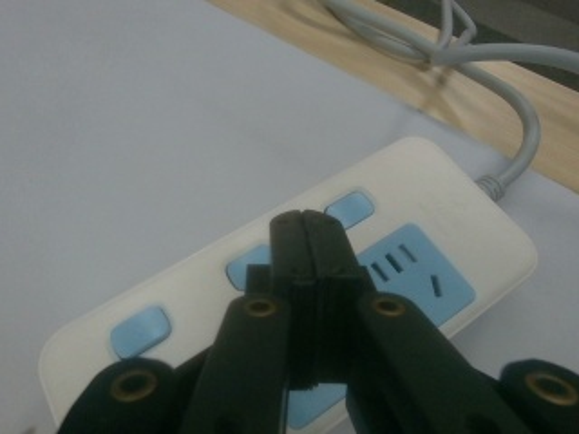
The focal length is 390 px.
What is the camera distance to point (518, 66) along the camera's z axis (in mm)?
273

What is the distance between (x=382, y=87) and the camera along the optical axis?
25.6 cm

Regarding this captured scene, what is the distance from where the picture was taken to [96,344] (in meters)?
0.121

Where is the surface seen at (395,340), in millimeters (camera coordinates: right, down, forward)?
(17, 20, 63)

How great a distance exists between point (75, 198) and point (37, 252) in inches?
1.15

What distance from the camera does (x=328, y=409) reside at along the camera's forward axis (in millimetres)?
118

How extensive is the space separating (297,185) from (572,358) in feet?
0.437

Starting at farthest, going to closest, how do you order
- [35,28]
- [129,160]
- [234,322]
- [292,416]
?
[35,28] > [129,160] > [292,416] > [234,322]

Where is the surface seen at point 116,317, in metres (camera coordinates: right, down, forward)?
(-0.057, 0.033, 0.125)

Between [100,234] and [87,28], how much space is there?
14.1 cm

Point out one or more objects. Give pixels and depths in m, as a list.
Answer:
- power strip (427, 217): 0.150 m

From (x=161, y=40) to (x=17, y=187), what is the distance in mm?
117

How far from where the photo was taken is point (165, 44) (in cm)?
22.8

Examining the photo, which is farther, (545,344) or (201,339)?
(545,344)

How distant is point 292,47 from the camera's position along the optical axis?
0.234m

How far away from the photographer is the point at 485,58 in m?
0.184

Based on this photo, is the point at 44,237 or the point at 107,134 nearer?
the point at 44,237

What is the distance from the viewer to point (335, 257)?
0.281 ft
